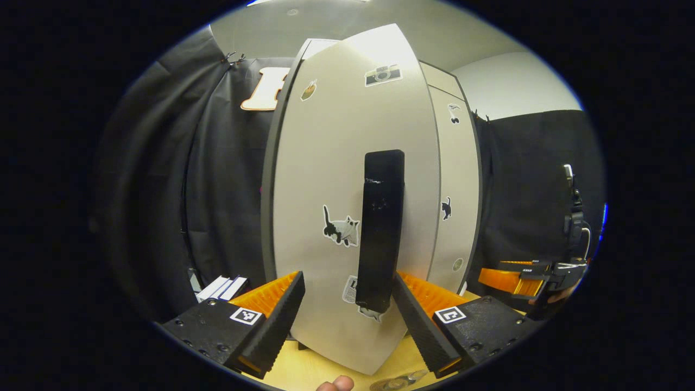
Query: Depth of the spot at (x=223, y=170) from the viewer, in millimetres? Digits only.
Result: 533
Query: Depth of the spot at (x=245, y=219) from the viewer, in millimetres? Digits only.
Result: 572
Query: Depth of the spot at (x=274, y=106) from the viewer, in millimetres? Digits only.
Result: 561
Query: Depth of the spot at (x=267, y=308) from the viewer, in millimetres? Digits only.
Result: 75
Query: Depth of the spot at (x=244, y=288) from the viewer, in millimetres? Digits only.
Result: 380
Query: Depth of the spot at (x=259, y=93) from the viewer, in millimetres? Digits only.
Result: 536
